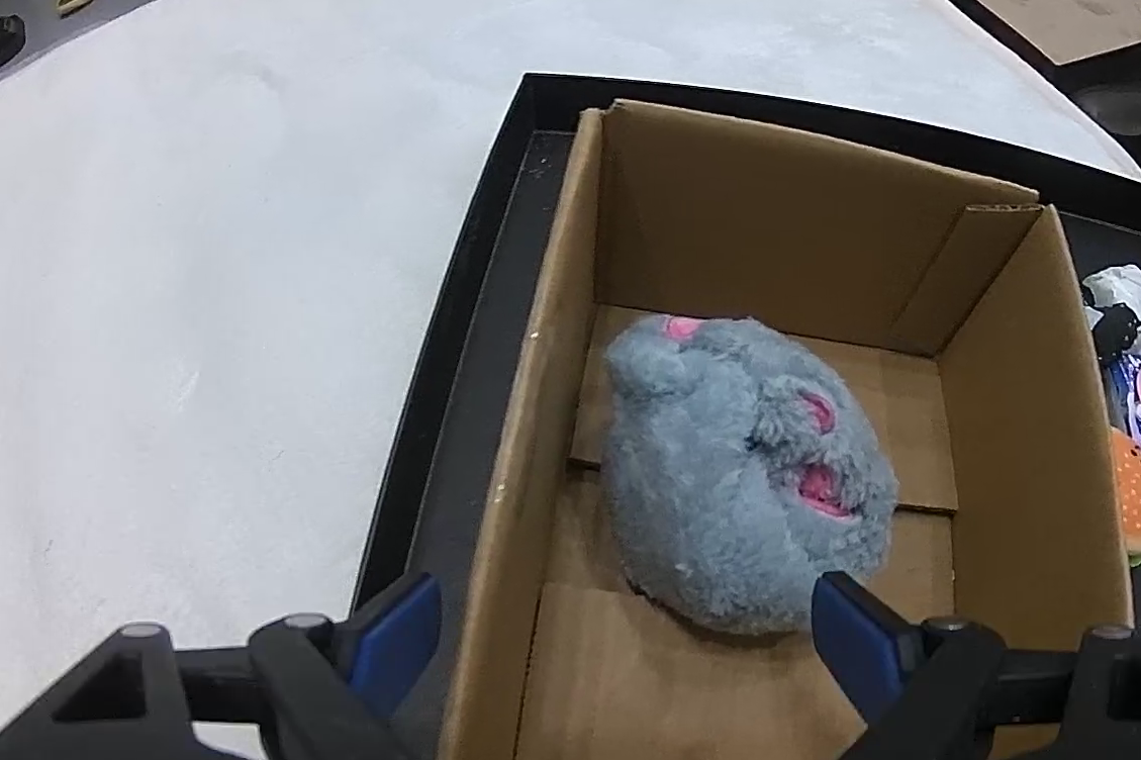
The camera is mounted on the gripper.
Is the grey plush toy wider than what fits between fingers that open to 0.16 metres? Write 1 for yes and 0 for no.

0

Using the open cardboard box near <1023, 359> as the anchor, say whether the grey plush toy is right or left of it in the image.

left

